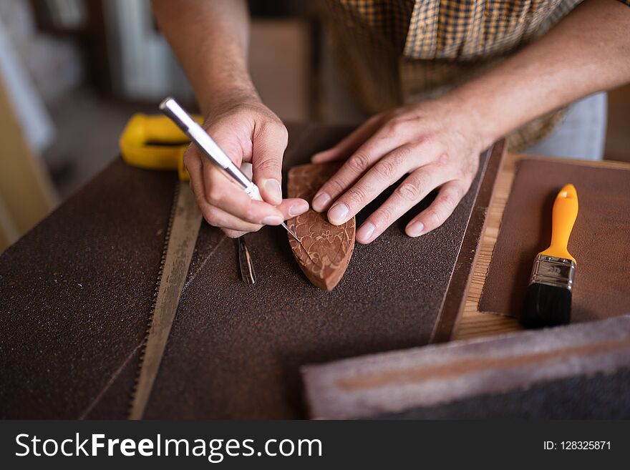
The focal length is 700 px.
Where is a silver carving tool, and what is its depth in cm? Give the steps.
Position in the image: (211, 150)
Opposite edges: (164, 100), (298, 240)
Apparent size = √((298 - 164)² + (240 - 100)²) = 194 px
Actual size ≈ 16.1 cm
Depth = focal length · actual size / apparent size = 700 · 16.1 / 194 = 58.1 cm
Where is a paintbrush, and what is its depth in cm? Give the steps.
Position in the image: (553, 269)
Opposite edges: (542, 326), (570, 184)
Apparent size = √((570 - 542)² + (326 - 184)²) = 145 px
Actual size ≈ 12.5 cm
Depth = focal length · actual size / apparent size = 700 · 12.5 / 145 = 60.3 cm
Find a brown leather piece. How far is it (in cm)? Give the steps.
Position in the image: (318, 231)
Opposite edges: (306, 165), (331, 290)
Apparent size = √((331 - 306)² + (290 - 165)²) = 127 px
Actual size ≈ 11.7 cm
Depth = focal length · actual size / apparent size = 700 · 11.7 / 127 = 64.5 cm
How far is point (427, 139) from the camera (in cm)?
71.8
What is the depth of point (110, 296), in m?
0.64
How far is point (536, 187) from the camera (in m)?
0.73
